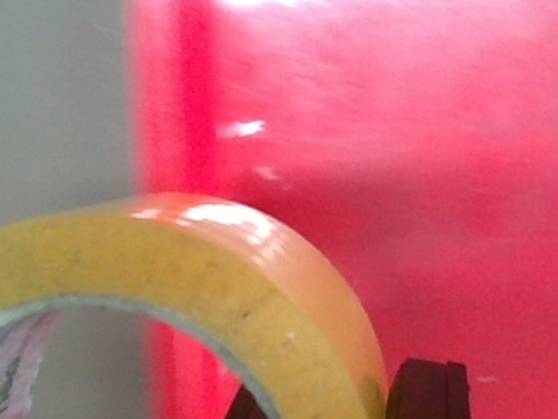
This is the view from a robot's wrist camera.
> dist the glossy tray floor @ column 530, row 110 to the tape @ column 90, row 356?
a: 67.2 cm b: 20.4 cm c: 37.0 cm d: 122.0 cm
b
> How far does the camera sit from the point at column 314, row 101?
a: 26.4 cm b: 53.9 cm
a
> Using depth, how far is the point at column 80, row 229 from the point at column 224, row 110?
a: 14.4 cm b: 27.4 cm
a
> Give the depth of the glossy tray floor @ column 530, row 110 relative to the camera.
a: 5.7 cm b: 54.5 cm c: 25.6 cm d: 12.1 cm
c
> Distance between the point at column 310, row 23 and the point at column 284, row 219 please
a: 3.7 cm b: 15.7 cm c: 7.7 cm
c
